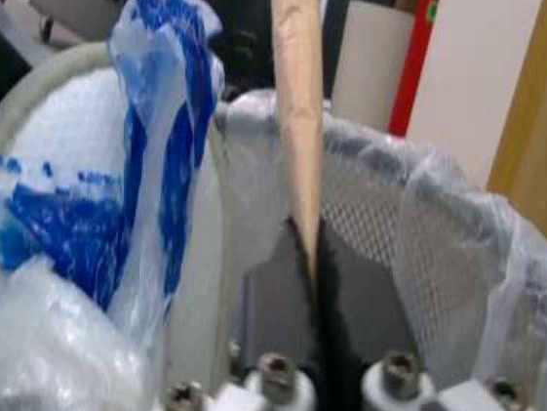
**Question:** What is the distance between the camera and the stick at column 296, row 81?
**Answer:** About 0.149 metres.

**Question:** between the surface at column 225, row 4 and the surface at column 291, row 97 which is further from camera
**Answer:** The surface at column 225, row 4.

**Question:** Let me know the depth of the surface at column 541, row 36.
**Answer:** About 0.383 metres.

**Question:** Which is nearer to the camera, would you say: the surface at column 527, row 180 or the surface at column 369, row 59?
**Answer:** The surface at column 527, row 180.

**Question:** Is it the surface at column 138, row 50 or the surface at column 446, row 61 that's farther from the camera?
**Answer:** The surface at column 446, row 61.

